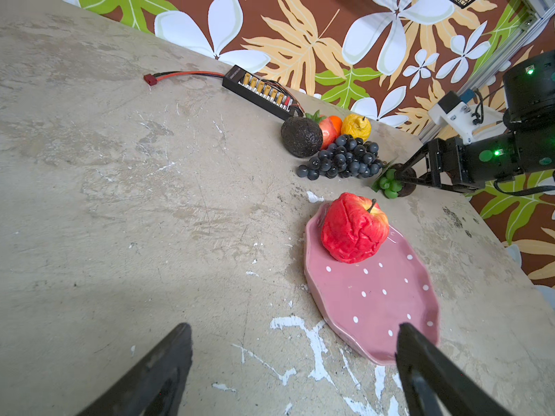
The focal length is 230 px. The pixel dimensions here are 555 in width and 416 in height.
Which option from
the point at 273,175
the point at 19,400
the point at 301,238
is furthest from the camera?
the point at 273,175

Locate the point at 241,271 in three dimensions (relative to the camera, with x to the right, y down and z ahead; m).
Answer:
(-0.035, 0.059, 0.236)

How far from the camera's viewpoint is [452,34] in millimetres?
565

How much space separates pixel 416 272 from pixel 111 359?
34.5cm

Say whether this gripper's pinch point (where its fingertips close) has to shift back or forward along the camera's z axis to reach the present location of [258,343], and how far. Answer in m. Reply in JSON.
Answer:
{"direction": "forward", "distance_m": 0.109}

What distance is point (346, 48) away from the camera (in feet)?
1.791

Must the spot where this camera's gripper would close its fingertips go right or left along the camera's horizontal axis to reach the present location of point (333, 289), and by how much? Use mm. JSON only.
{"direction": "right", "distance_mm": 54}

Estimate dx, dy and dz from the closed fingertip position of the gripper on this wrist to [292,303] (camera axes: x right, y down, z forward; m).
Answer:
(0.008, 0.041, 0.142)

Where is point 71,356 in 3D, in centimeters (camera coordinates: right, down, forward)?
(-13.0, 8.8, 15.9)

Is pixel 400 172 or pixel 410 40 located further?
pixel 410 40

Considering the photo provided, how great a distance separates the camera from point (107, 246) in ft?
0.670

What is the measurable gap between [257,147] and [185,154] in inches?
4.37

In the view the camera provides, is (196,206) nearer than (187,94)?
Yes

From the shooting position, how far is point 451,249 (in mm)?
424

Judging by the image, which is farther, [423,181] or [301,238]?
[423,181]

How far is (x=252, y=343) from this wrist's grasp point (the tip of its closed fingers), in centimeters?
12.5

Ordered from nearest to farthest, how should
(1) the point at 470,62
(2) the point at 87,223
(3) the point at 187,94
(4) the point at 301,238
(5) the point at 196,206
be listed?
(2) the point at 87,223, (5) the point at 196,206, (4) the point at 301,238, (3) the point at 187,94, (1) the point at 470,62

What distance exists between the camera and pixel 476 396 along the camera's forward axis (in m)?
0.058

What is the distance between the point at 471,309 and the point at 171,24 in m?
0.705

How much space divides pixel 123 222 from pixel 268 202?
0.501ft

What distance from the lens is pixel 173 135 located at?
30.7cm

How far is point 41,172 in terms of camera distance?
219mm

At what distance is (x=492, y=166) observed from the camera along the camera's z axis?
0.294 metres

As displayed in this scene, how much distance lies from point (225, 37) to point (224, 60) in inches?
1.68

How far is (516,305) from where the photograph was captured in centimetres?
40.3

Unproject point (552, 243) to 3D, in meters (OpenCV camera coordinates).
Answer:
(0.659, 0.079, 0.511)

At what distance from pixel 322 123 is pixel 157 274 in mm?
325
